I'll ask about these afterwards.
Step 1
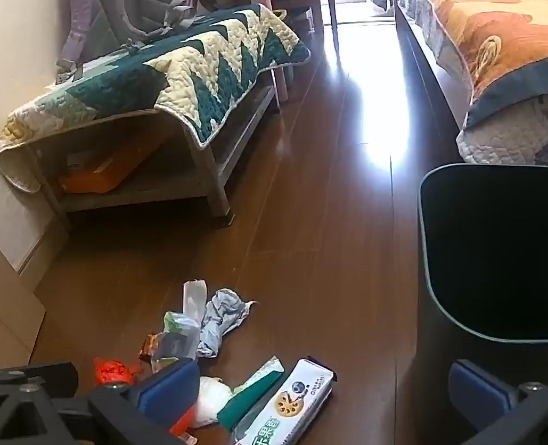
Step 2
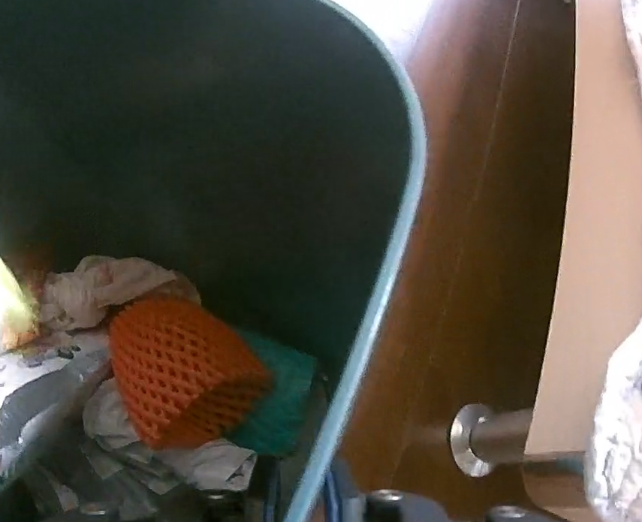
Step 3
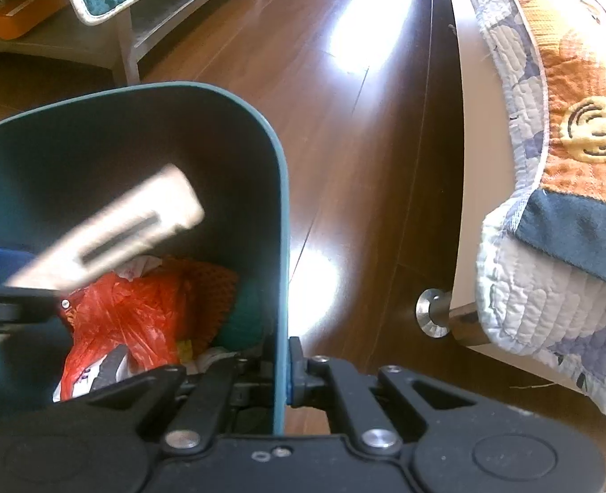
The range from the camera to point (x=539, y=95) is 0.226 meters.
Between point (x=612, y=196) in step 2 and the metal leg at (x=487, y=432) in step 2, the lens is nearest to point (x=612, y=196) in step 2.
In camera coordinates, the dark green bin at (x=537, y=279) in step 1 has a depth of 0.402 meters.
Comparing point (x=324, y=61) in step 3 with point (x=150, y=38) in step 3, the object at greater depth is point (x=324, y=61) in step 3.
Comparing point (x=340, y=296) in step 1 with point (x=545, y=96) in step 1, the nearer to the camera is point (x=545, y=96) in step 1.
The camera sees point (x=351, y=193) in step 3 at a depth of 0.502 meters.
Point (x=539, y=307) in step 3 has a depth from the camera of 0.172 meters.
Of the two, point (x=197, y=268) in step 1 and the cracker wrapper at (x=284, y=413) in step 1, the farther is point (x=197, y=268) in step 1.
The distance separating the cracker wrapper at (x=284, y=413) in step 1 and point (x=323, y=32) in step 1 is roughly 2.075 meters.
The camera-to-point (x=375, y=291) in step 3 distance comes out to 0.454 meters.
